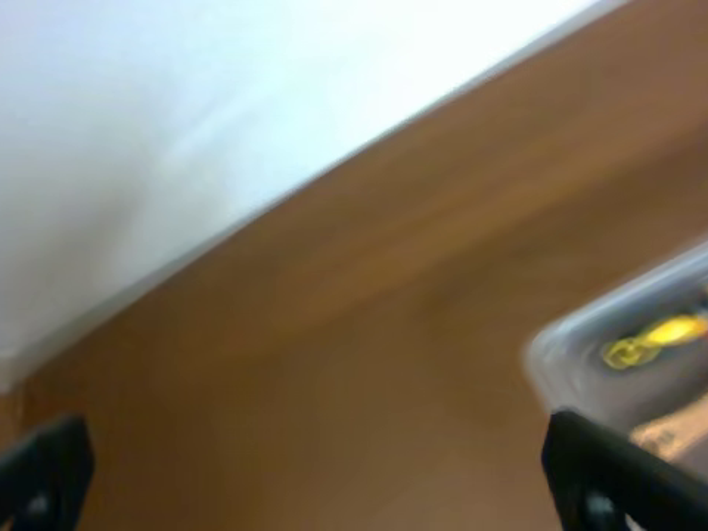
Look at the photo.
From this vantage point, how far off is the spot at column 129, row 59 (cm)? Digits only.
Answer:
34
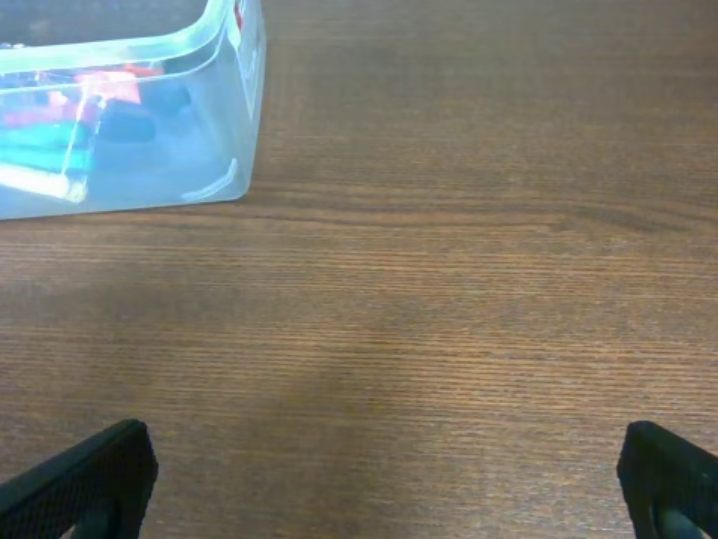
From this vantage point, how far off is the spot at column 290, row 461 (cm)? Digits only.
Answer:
19
